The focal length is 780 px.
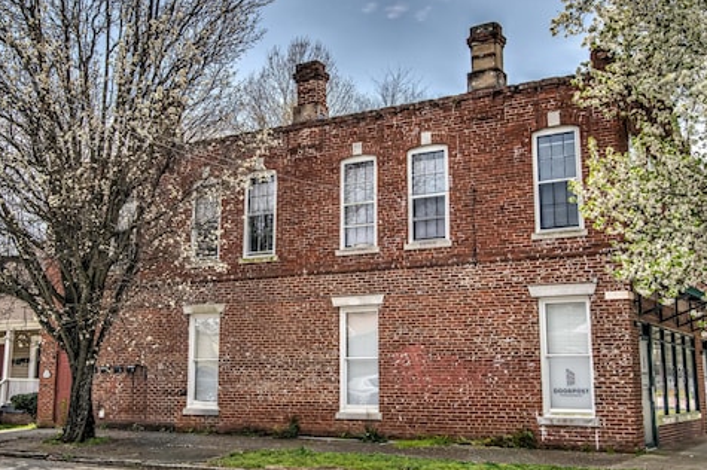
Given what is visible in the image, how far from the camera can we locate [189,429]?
63.8 feet

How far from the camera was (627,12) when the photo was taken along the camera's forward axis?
489 inches

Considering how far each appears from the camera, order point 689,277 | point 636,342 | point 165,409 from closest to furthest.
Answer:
point 689,277 < point 636,342 < point 165,409

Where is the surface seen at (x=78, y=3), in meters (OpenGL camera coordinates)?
(-5.92, 4.97, -16.51)

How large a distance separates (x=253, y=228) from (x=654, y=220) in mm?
10753

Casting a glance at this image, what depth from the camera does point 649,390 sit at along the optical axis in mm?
16272

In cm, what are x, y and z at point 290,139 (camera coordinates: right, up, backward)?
(-160, 245, -1979)

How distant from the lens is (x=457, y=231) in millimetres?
17191

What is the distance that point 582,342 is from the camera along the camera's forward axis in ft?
51.5

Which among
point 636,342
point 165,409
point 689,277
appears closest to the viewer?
point 689,277

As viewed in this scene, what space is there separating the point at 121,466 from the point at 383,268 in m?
7.06

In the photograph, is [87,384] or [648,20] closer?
[648,20]

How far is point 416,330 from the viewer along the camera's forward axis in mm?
17263

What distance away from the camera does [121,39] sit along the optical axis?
16.4 m

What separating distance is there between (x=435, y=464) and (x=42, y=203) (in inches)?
374

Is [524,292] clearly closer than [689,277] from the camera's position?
No

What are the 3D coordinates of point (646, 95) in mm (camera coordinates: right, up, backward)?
(4653, 2210, -12397)

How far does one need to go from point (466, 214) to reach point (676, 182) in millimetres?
6033

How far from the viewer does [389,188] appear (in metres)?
18.2

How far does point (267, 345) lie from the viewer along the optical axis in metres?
19.0

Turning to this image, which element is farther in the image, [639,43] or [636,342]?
[636,342]

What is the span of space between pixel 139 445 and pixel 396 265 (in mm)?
6884

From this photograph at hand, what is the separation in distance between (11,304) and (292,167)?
1413 centimetres
